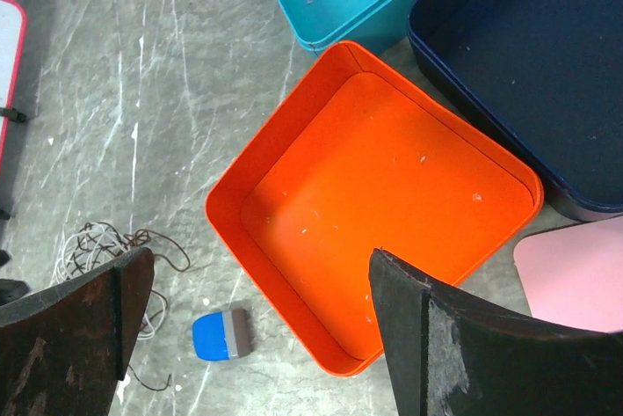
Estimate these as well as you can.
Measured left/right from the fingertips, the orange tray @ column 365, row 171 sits 0.081 m to the right.
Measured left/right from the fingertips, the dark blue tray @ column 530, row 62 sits 0.190 m to the right.
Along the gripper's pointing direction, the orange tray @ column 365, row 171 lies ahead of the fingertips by 0.149 m.
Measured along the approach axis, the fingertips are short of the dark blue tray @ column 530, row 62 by 0.176 m.
